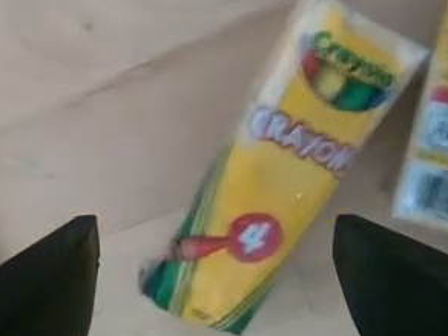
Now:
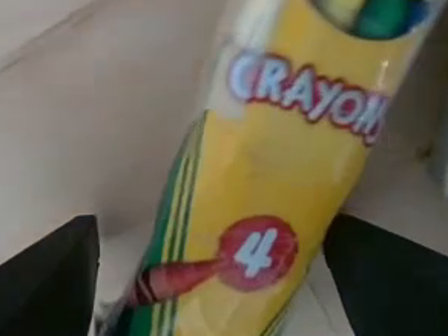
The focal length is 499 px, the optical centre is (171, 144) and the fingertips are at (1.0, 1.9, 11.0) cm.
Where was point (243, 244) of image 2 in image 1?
[245, 230]
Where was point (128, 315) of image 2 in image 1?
[163, 267]
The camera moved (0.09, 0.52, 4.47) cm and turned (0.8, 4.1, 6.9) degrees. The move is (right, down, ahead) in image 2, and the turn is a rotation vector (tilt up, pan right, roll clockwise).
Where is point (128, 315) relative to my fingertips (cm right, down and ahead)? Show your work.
Match in image 1: (163, 267)
Lens distortion: small
With the camera's turn undone = (163, 267) rotated by (-0.8, -4.1, -6.9) degrees = (143, 277)
Disparity in y = 277 - 315 = -38 px
Pixels from centre = 277 - 144 = 133 px
Depth = (focal length · move down - pixels from centre · move ahead) / disparity = (499 · 0.52 - 133 · 4.47) / (-38) = (259.48 - 594.51) / (-38) = -335.03 / (-38) = 8.8 cm
Right of the camera = (x - centre x) · depth / focal length = (128 - 171) · 8.8 / 499 = -0.8 cm
Down from the camera = (y - centre y) · depth / focal length = (315 - 144) · 8.8 / 499 = 3.0 cm
Offset = (right, down, depth) - fingertips = (-0.8, 3.0, 8.8) - (1.0, 1.9, 11.0) = (-1.8, 1.1, -2.2) cm
Between the fingers? yes
